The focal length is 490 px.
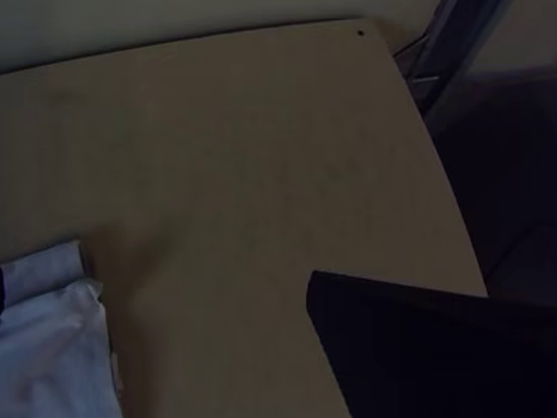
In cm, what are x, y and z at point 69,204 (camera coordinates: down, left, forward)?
(-0.2, 16.0, 35.0)

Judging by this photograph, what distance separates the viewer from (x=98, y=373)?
0.307m

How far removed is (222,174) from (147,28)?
159 mm

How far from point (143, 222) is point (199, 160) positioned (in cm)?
6.8

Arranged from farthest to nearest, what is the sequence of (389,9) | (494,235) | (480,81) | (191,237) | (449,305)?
(494,235)
(480,81)
(389,9)
(191,237)
(449,305)

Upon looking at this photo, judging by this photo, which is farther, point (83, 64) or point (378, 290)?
point (83, 64)

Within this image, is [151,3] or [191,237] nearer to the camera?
[191,237]

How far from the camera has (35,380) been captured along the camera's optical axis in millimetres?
296

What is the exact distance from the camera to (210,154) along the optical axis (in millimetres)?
385

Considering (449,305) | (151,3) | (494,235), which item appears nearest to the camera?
(449,305)

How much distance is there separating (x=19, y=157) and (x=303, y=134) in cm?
23.9

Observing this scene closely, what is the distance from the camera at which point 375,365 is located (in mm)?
87

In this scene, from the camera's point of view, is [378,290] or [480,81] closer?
[378,290]

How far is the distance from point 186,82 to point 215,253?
154 millimetres

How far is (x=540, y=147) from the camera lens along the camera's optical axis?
154.5 centimetres

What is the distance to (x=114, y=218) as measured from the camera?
13.88 inches

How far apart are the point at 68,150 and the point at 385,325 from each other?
34.5cm

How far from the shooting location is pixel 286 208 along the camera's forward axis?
0.380 meters

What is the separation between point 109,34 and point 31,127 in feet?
0.374

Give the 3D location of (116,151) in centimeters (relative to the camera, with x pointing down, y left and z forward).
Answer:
(-4.6, 12.9, 37.2)

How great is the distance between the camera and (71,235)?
341mm

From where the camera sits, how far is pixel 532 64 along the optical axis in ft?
2.240

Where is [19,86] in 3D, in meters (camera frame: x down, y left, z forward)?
(-0.108, 0.229, 0.378)
